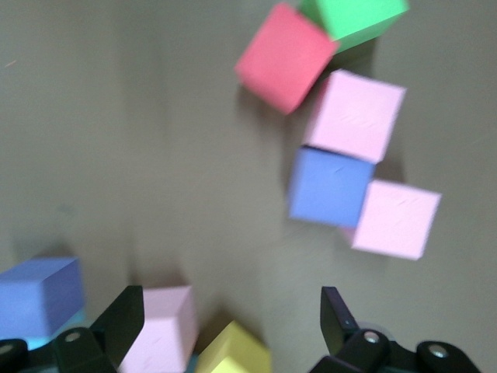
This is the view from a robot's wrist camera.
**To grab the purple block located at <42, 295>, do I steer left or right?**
left

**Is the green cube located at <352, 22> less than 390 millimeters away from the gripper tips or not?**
yes

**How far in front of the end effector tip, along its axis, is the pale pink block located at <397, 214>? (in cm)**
roughly 9.9 centimeters

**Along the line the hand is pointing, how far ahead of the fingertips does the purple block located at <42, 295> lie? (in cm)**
roughly 12.0 centimeters

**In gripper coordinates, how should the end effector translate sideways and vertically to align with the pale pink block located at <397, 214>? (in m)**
0.137 meters to the right, 0.033 meters up

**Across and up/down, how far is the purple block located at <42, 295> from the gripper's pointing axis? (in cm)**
19.2 centimeters to the left, 5.1 centimeters down

